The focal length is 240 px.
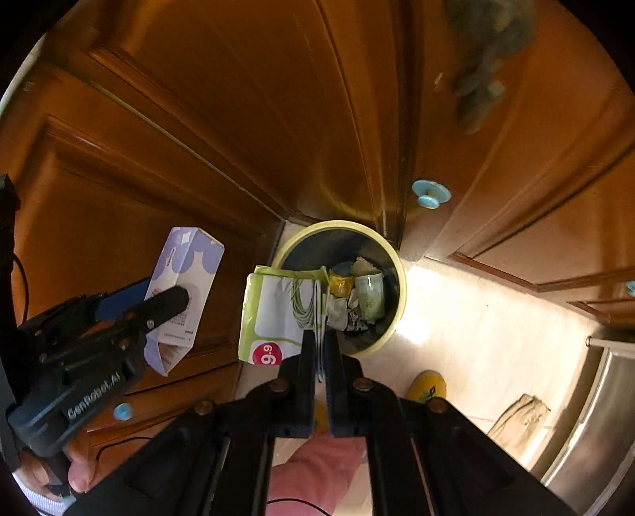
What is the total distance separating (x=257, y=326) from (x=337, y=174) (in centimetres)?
19.8

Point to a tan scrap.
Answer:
(520, 417)

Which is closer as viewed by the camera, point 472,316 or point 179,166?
point 179,166

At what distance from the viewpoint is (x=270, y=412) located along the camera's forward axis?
6.8cm

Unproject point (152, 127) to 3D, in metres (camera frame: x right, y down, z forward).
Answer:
(-0.215, -0.188, 0.219)

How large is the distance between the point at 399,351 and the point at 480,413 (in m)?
0.327

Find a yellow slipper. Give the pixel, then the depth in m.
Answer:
[427, 387], 0.494 m

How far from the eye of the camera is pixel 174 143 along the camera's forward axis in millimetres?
266

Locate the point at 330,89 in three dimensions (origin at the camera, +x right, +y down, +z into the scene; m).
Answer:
(0.007, -0.116, 0.122)

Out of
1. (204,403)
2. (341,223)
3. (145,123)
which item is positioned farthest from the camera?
(341,223)

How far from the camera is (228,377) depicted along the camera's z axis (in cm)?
60.6

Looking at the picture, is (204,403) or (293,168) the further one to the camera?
(293,168)

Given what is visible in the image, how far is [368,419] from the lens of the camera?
6.7 cm

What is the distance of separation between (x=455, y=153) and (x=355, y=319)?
0.500 metres

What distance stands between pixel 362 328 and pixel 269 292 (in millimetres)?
479

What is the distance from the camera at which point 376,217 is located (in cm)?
35.8

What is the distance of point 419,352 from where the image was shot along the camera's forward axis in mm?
549

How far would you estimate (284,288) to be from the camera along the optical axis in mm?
139

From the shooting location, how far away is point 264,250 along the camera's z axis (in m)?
0.620
